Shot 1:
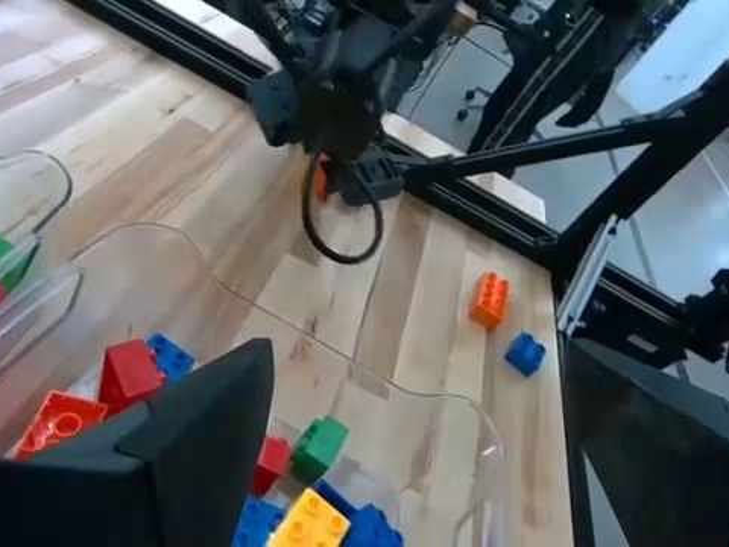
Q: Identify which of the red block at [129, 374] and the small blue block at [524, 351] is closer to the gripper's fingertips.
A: The red block
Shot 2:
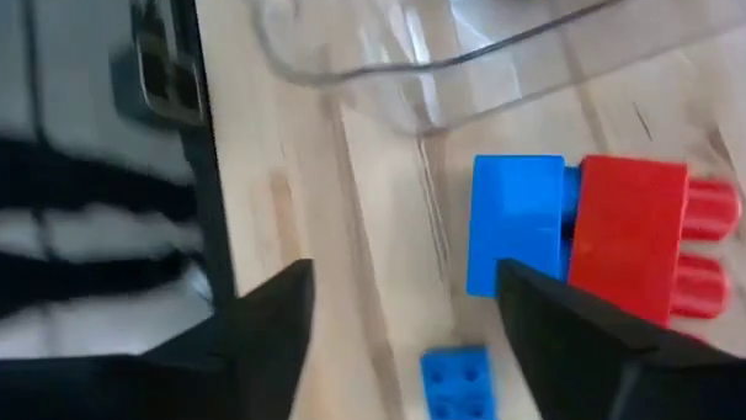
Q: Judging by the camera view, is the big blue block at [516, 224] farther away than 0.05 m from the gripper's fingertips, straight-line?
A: Yes
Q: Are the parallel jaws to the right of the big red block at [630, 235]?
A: No
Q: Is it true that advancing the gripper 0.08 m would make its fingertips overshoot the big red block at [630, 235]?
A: Yes
